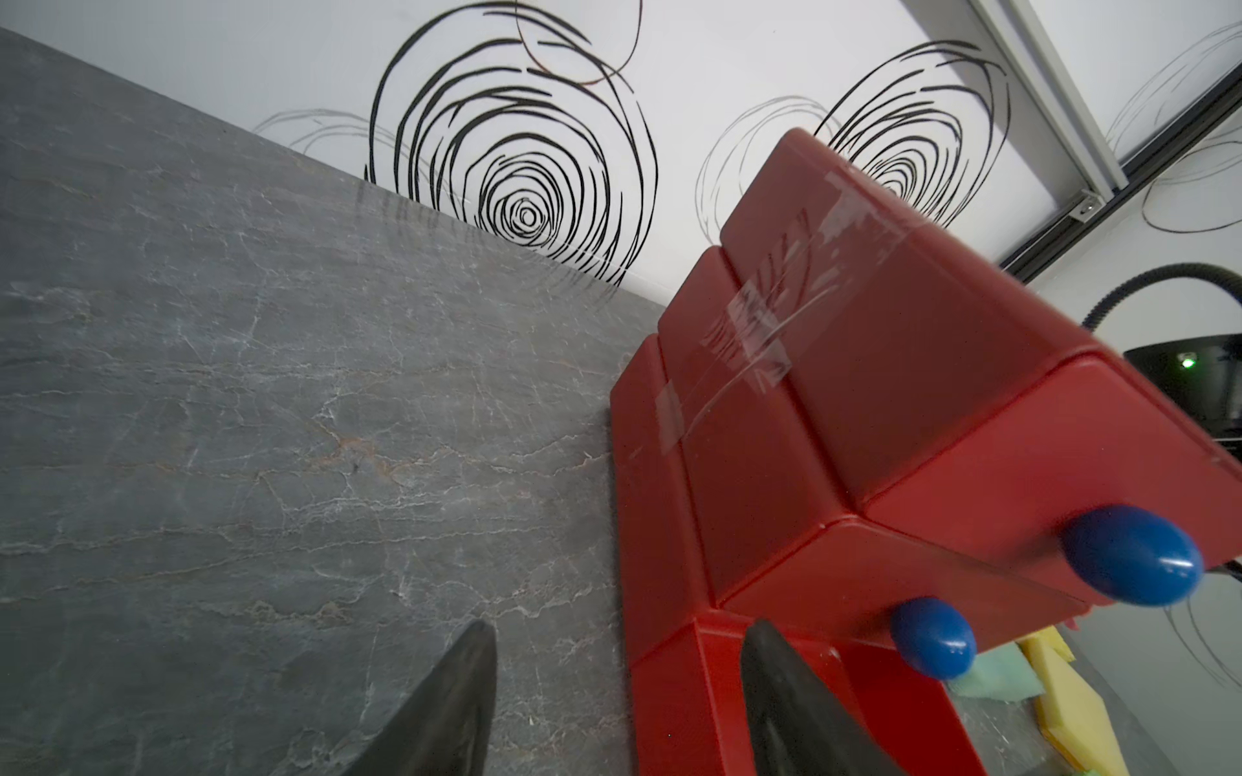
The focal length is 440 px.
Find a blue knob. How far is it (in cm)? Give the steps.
Position in the image: (933, 637)
Edge pixels: (900, 654), (966, 622)
Size in pixels = √((966 - 900)² + (654 - 622)²) = 73 px
Real size ≈ 3.0 cm
Distance from the camera = focal length · real size / size in pixels = 440 · 3.0 / 73 = 18.1 cm
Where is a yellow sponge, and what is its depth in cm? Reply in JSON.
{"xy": [1076, 725], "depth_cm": 39.5}
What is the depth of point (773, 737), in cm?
7.8
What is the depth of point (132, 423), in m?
0.19
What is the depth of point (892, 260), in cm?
15.8
